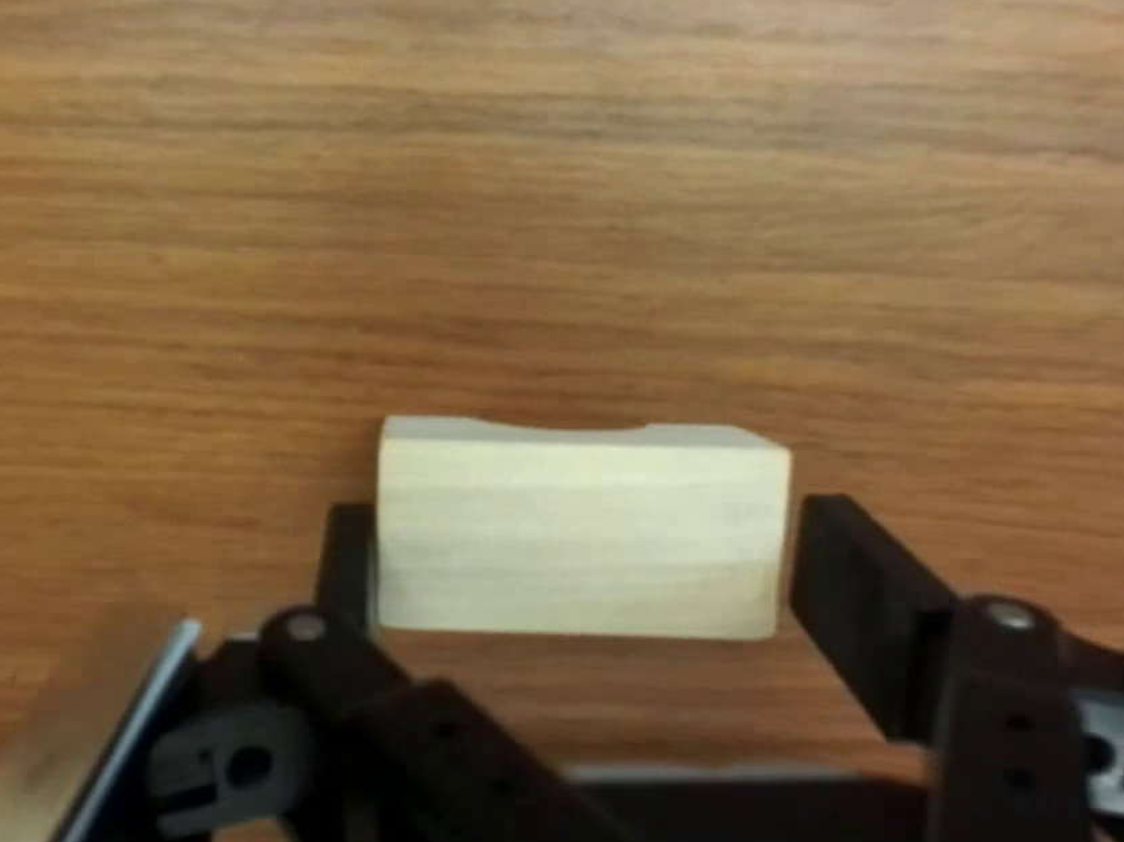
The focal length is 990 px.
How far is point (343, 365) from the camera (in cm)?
17.9
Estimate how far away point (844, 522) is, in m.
0.150
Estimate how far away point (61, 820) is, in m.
0.087
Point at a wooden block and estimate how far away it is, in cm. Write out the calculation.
Position in the image: (557, 529)
Opposite edges: (378, 521), (786, 534)
Span in the image = √((786 - 378)² + (534 - 521)²) = 408 px
Physical span ≈ 6.4 cm
Depth = focal length · physical span / span in the image = 990 · 6.4 / 408 = 15.5 cm
